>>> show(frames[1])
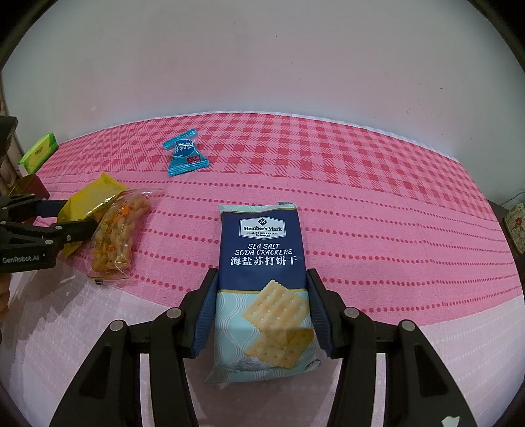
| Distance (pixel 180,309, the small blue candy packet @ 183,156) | 6.4in |
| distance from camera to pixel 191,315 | 3.0in |
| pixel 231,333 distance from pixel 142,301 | 2.8in |
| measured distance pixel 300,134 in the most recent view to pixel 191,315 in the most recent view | 9.8in |
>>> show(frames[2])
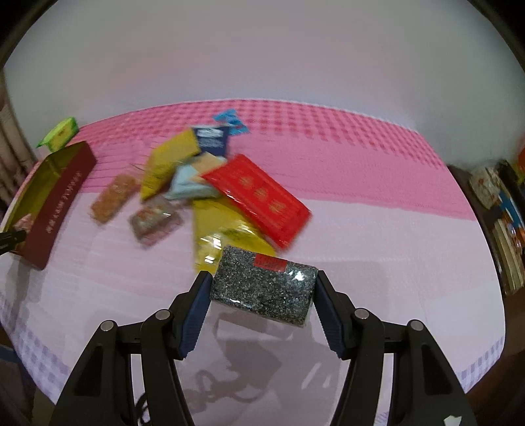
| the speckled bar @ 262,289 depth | 4.1in |
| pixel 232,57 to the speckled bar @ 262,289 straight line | 17.9in |
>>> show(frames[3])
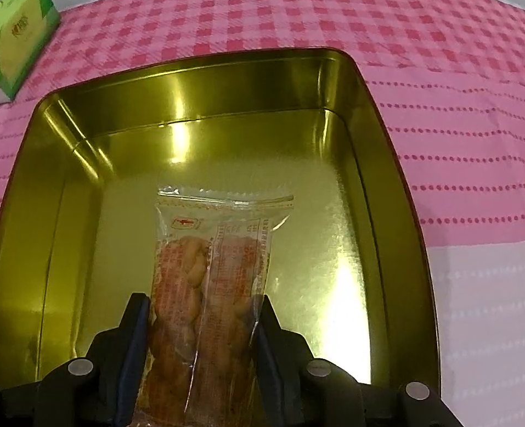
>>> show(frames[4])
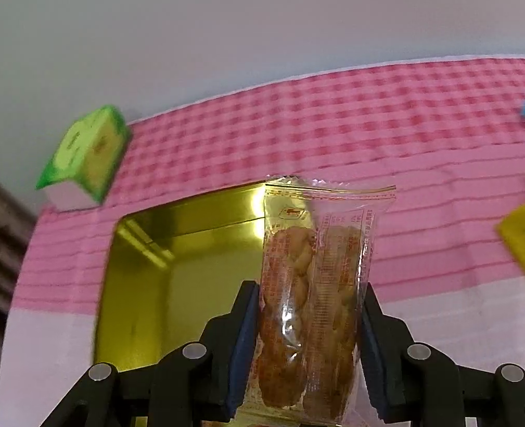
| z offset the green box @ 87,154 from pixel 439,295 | 6.2in |
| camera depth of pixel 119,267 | 10.3in |
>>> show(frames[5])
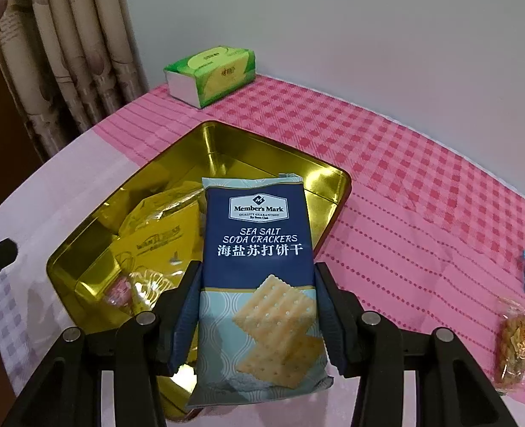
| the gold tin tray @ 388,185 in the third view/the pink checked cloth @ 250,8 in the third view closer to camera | the gold tin tray |
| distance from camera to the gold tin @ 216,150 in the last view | 12.0in |
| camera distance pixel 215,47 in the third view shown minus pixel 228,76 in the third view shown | 2.6in |
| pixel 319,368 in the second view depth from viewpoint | 5.1in |
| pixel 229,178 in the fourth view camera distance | 12.8in |
